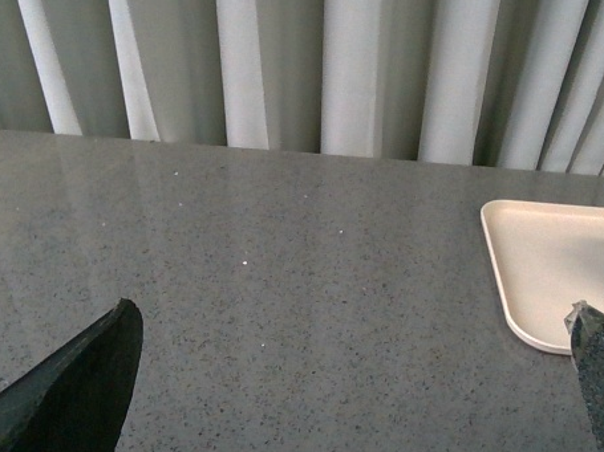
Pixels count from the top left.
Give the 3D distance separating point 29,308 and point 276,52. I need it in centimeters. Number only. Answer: 40.3
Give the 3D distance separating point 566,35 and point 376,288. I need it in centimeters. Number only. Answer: 36.5
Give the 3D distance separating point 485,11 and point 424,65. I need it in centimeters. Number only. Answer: 10.6
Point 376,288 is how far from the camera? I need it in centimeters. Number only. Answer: 48.5
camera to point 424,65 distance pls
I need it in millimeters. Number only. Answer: 670
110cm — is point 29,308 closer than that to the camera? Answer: Yes
